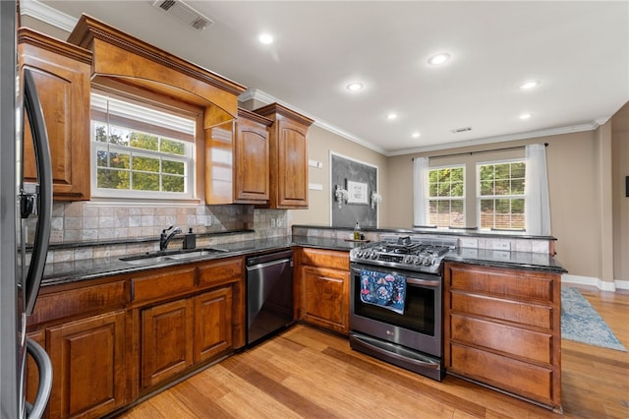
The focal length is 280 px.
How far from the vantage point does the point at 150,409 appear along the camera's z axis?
1.77 metres

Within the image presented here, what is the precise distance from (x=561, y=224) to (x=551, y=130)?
65.8 inches

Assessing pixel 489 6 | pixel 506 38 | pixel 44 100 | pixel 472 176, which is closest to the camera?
pixel 44 100

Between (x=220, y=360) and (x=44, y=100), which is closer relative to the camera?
(x=44, y=100)

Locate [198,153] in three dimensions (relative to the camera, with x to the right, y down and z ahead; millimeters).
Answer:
(-1230, -586, 2906)

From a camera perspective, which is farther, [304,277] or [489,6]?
[304,277]

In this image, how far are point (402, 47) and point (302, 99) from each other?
4.90 feet

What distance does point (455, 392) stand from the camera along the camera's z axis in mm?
1946

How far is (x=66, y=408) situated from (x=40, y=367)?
4.20ft

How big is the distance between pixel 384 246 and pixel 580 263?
446 centimetres

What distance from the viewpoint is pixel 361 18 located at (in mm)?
2062

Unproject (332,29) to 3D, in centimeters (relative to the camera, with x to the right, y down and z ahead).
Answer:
(14, -143, 219)

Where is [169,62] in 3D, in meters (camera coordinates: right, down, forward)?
(-1.08, -1.10, 2.06)

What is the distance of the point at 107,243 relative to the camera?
6.88 ft

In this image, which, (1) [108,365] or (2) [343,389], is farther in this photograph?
(2) [343,389]

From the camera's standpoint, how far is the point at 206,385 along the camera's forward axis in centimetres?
201

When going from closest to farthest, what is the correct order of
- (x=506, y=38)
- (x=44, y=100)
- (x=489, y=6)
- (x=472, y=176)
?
1. (x=44, y=100)
2. (x=489, y=6)
3. (x=506, y=38)
4. (x=472, y=176)

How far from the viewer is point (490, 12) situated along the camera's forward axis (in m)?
2.01

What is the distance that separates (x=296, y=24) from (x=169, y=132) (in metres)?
1.56

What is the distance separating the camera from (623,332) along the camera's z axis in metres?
2.84

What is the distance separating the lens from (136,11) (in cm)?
200

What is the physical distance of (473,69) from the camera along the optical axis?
2807 mm

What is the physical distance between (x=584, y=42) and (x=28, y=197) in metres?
3.69
